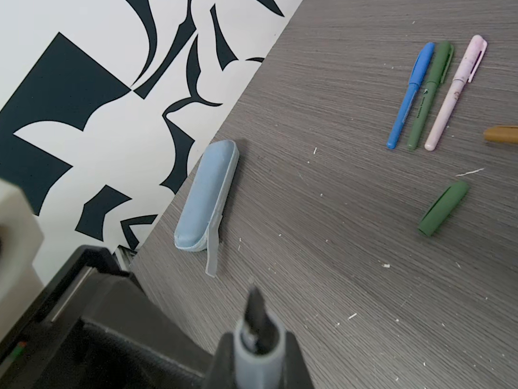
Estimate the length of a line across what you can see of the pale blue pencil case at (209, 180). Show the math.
Physical span ≈ 17.2 cm
Edges: (195, 252), (217, 141)
Span in pixels = √((217 - 195)² + (252 - 141)²) = 113 px
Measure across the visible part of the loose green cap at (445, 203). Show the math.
Physical span ≈ 6.0 cm
Edges: (422, 233), (464, 181)
Span in pixels = √((464 - 422)² + (233 - 181)²) = 67 px
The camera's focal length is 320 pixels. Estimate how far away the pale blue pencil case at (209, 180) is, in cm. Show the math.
Depth = focal length · physical span / span in pixels = 320 · 17.2 / 113 = 48.7 cm
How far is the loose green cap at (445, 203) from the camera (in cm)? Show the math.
Depth = focal length · physical span / span in pixels = 320 · 6.0 / 67 = 28.7 cm
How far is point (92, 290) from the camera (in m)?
0.136
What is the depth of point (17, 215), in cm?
7.8
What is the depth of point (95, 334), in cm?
12.6
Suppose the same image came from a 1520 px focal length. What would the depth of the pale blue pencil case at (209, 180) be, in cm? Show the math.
Depth = focal length · physical span / span in pixels = 1520 · 17.2 / 113 = 231.4 cm
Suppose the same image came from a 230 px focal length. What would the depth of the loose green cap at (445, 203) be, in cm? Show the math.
Depth = focal length · physical span / span in pixels = 230 · 6.0 / 67 = 20.6 cm
